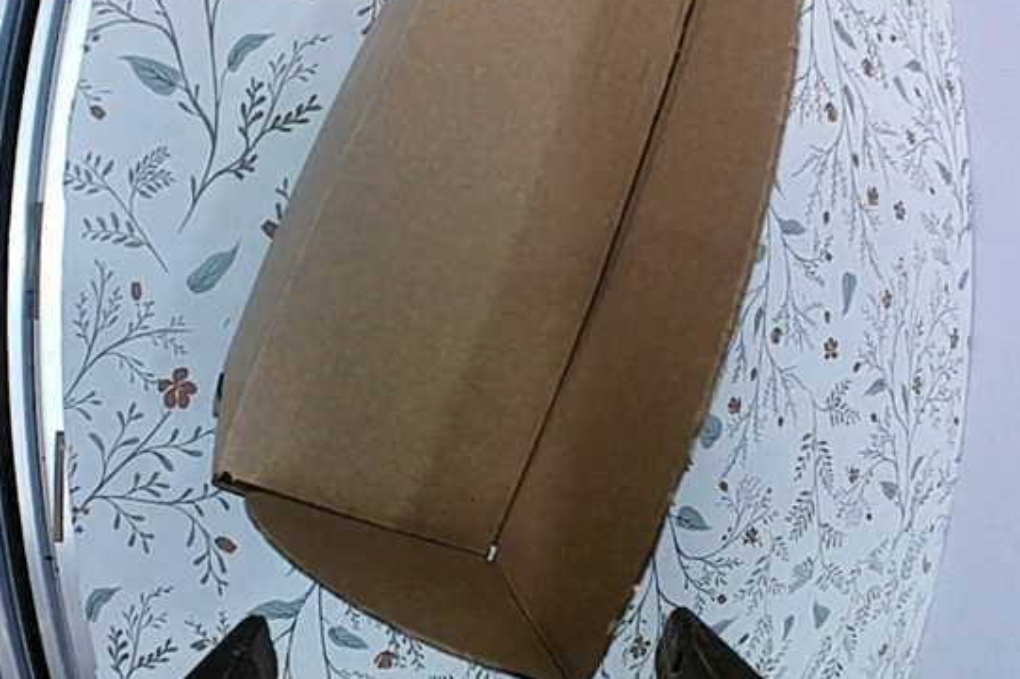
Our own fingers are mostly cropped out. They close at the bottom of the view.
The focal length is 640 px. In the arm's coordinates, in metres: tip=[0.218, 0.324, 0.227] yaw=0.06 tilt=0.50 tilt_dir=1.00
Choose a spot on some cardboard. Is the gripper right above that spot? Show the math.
Cardboard: at (487, 325)
Going straight down, the gripper lands at: (323, 417)
Gap right in the image ≈ 0.016 m
Gap up in the image ≈ 0.050 m
Image right, in the arm's axes = (cos(yaw), sin(yaw)) = (cos(0.06), sin(0.06)) = (0.998, 0.060)
Image up, in the arm's axes = (-sin(yaw), cos(yaw)) = (-0.060, 0.998)
Move = gap right × image right + gap up × image up = 0.016 × (0.998, 0.060) + 0.050 × (-0.060, 0.998) = (0.013, 0.051) m
Goal = tip + move = (0.218, 0.324) + (0.013, 0.051) = (0.231, 0.375) m
Length of the move = √(0.013² + 0.051²) = 0.053 m
Lined up (within 0.02 m)? 0.053 ≥ 0.02, so no
